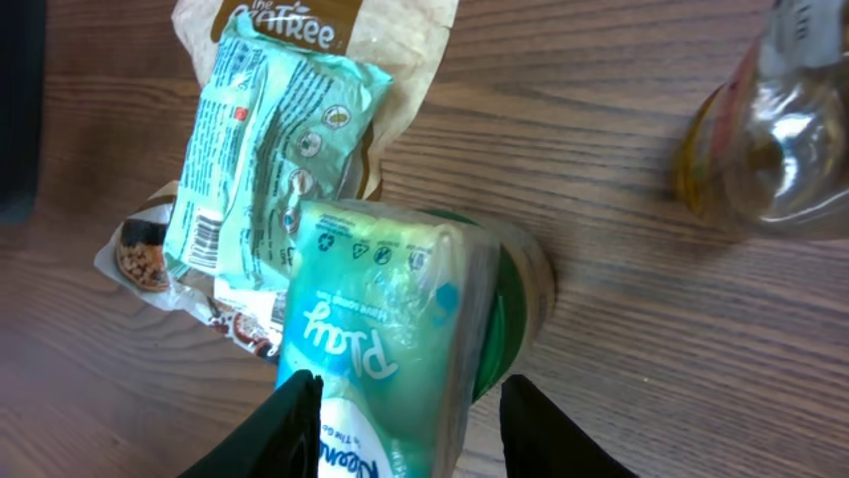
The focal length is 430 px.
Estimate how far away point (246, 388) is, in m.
0.279
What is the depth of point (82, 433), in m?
0.368
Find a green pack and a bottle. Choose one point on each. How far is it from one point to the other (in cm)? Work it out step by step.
Green pack: at (289, 98), depth ~ 18.1 cm
Bottle: at (762, 161), depth ~ 7.2 cm
Gap across the image ~ 12.2 cm
Depth gap = 18.1 - 7.2 = 10.9 cm
Straight-line distance = sqrt(gap across the image**2 + depth gap**2) = sqrt(12.2**2 + 10.9**2) = 16.4 cm
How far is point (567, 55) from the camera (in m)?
0.189
